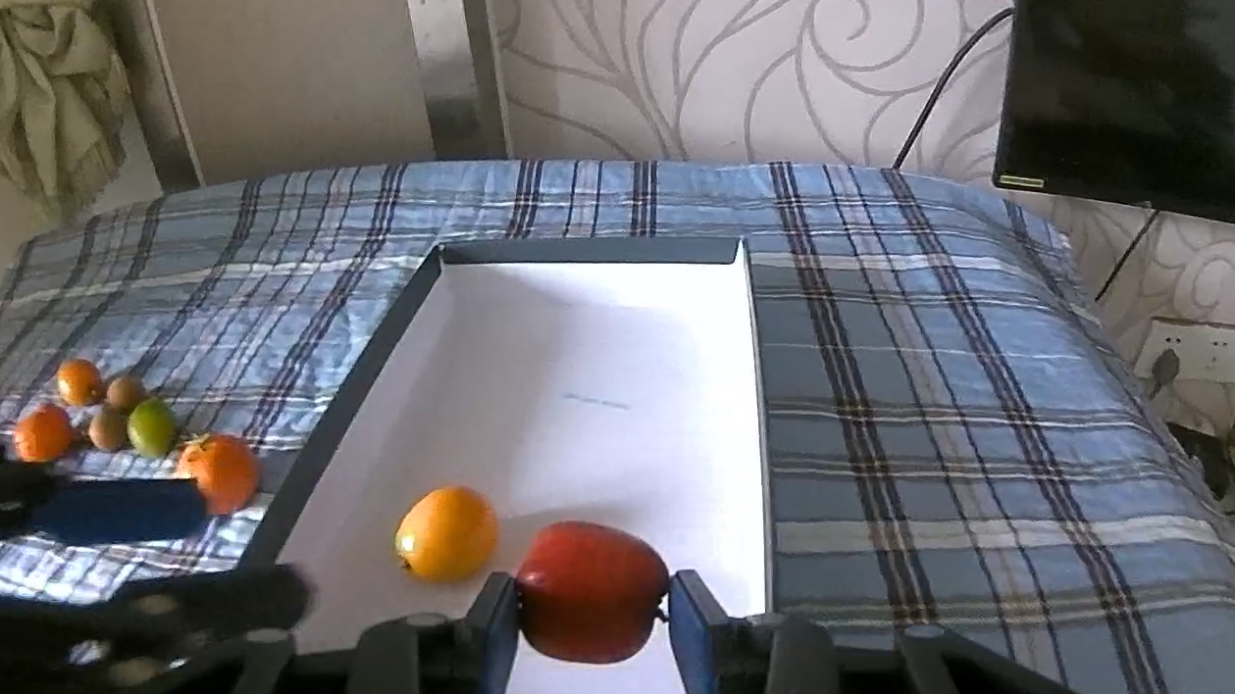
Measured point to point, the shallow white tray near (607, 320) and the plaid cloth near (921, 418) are 17.1cm apart.
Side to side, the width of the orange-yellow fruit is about 3.6cm.
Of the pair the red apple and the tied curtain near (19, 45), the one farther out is the tied curtain.
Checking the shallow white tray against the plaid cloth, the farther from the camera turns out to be the shallow white tray.
